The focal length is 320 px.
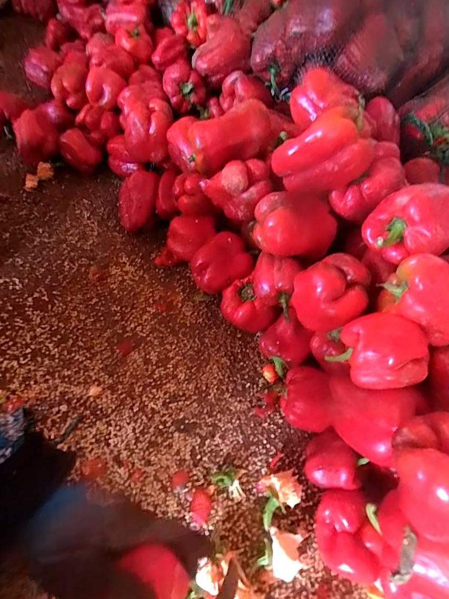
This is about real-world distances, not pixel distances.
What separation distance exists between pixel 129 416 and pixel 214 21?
0.852 meters

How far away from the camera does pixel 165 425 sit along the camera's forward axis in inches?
19.90

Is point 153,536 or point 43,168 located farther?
point 43,168

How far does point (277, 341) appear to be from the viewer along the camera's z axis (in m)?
0.503

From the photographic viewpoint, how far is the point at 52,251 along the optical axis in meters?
0.666

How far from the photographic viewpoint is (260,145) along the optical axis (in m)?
0.527

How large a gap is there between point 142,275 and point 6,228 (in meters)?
0.323

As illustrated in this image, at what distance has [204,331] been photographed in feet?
1.924

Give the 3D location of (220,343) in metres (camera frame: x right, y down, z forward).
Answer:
(-0.007, 0.079, 0.573)

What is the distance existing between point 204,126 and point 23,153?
537 millimetres

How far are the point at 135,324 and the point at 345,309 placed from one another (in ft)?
1.191

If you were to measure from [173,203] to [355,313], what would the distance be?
1.346 feet

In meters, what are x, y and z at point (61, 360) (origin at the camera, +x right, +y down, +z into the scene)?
(-0.275, 0.103, 0.547)

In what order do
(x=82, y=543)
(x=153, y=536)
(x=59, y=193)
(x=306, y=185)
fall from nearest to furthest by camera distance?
(x=82, y=543) < (x=153, y=536) < (x=306, y=185) < (x=59, y=193)

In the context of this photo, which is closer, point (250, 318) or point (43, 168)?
point (250, 318)

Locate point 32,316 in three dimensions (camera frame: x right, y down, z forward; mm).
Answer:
(-351, 30, 590)

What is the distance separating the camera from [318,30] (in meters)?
0.574

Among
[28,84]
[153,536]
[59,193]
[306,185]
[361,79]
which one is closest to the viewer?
[153,536]

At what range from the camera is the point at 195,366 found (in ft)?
1.811

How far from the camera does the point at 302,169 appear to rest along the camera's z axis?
0.456 meters

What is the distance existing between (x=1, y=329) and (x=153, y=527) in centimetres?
46.3

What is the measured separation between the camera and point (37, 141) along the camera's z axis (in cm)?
75.1

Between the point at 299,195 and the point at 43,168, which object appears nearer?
the point at 299,195
